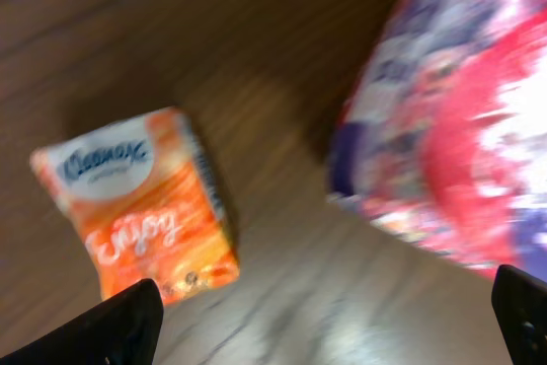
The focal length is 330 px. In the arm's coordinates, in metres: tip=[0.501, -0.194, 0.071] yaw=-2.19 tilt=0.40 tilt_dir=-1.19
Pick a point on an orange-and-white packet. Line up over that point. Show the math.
Orange-and-white packet: pixel (126, 176)
Spot straight below the gripper: (284, 234)
Error right in the image ≈ -0.063 m
Error up in the image ≈ 0.034 m
Image right, in the arm's axes = (cos(yaw), sin(yaw)) = (cos(-2.19), sin(-2.19)) = (-0.580, -0.814)
Image up, in the arm's axes = (-sin(yaw), cos(yaw)) = (0.814, -0.580)
Move = error right × image right + error up × image up = -0.063 × (-0.580, -0.814) + 0.034 × (0.814, -0.580) = (0.064, 0.032) m
Target = tip + move = (0.501, -0.194) + (0.064, 0.032) = (0.565, -0.162) m
Length of the move = √(0.064² + 0.032²) = 0.072 m
Already lined up (within 0.02 m)? 0.072 ≥ 0.02, so no
